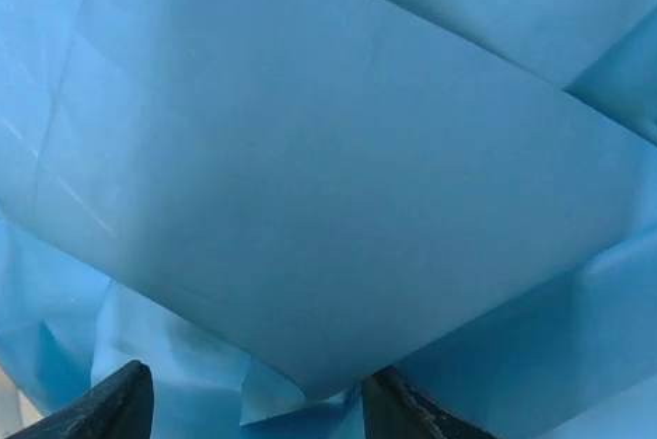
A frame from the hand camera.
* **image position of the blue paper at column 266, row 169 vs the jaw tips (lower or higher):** Higher.
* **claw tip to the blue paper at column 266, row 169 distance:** 2 inches.
